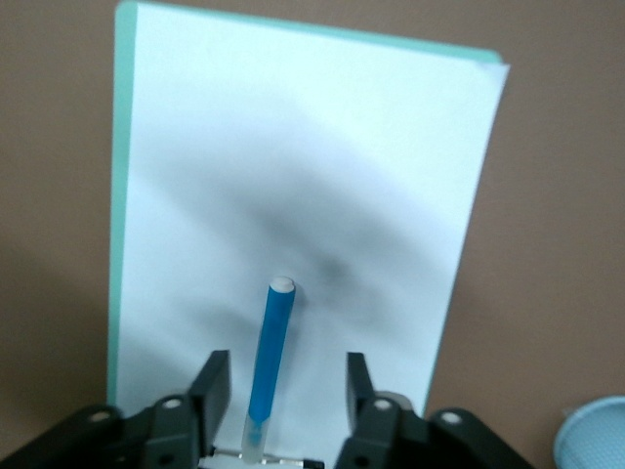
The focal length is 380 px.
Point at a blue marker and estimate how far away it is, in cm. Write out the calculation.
Pixel: (269, 360)
Edge pixels: (255, 367), (278, 372)
Size in pixels = √((278 − 255)² + (372 − 367)²) = 24 px
Actual size ≈ 1.5 cm
Depth = focal length × actual size / size in pixels = 380 × 1.5 / 24 = 23.8 cm
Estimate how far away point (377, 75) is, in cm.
21.4
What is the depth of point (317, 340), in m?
0.249
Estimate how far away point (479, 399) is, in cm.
25.7
